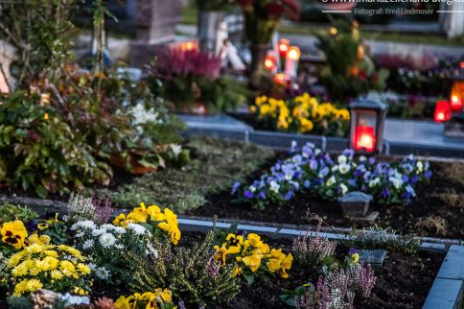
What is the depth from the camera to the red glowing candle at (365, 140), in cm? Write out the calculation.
Opposite edges: (366, 125), (366, 152)
Real span parallel to the image plane ~ 26.0 cm
Apparent span = 152 - 125 = 27 px
Focal length ~ 1000 px
Distance = focal length * real span / apparent span = 1000 * 26.0 / 27 = 963.0 cm
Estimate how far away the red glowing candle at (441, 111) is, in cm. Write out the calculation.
Opposite edges: (442, 99), (442, 122)
Real span parallel to the image plane ~ 27.4 cm
Apparent span = 122 - 99 = 23 px
Distance = focal length * real span / apparent span = 1000 * 27.4 / 23 = 1191.3 cm
